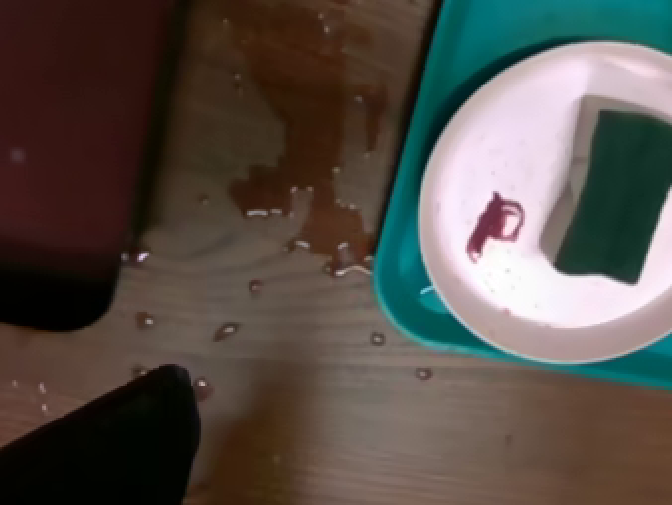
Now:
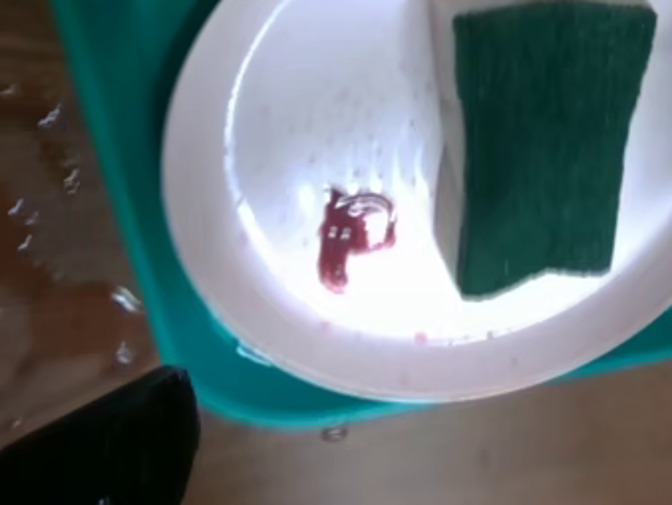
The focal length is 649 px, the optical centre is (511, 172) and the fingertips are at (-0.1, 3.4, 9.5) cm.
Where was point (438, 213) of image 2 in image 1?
[547, 226]
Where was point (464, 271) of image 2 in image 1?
[561, 252]
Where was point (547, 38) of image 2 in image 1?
[639, 133]
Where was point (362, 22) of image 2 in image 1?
[546, 108]
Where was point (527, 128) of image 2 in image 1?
[618, 178]
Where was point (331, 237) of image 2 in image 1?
[483, 223]
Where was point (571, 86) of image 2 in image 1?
[645, 161]
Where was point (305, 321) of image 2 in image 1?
[452, 271]
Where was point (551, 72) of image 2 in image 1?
[637, 151]
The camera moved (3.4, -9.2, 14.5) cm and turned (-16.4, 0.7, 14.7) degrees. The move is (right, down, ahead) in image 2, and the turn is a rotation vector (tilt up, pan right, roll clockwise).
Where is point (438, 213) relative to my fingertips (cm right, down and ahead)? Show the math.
Match in image 1: (547, 226)
Lens distortion: small
With the camera's turn undone = (547, 226) rotated by (16.4, -0.7, -14.7) degrees = (528, 30)
Parallax in y = 30 − 213 = -183 px
Pixels from centre = 30 − 172 = -142 px
Depth = (focal length × move down − pixels from centre × move ahead) / parallax = (649 × (-9.2) − (-142) × 14.5) / (-183) = (-5970.8 − (-2059)) / (-183) = -3911.8 / (-183) = 21.4 cm
Right of the camera = (x − centre x) × depth / focal length = (438 − 511) × 21.4 / 649 = -2.4 cm
Down from the camera = (y − centre y) × depth / focal length = (213 − 172) × 21.4 / 649 = 1.4 cm
Offset = (right, down, depth) − fingertips = (-2.4, 1.4, 21.4) − (-0.1, 3.4, 9.5) = (-2.3, -2.0, 11.9) cm
Would closing now pinch that exact spot? no
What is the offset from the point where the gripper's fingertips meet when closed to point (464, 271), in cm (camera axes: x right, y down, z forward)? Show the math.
Match in image 1: (561, 252)
Lens distortion: small
With the camera's turn undone = (561, 252) rotated by (16.4, -0.7, -14.7) degrees = (548, 52)
Parallax in y = 52 − 271 = -219 px
Pixels from centre = 52 − 172 = -120 px
Depth = (focal length × move down − pixels from centre × move ahead) / parallax = (649 × (-9.2) − (-120) × 14.5) / (-219) = (-5970.8 − (-1740)) / (-219) = -4230.8 / (-219) = 19.3 cm
Right of the camera = (x − centre x) × depth / focal length = (464 − 511) × 19.3 / 649 = -1.4 cm
Down from the camera = (y − centre y) × depth / focal length = (271 − 172) × 19.3 / 649 = 2.9 cm
Offset = (right, down, depth) − fingertips = (-1.4, 2.9, 19.3) − (-0.1, 3.4, 9.5) = (-1.3, -0.5, 9.8) cm
Would closing now pinch that exact spot? no
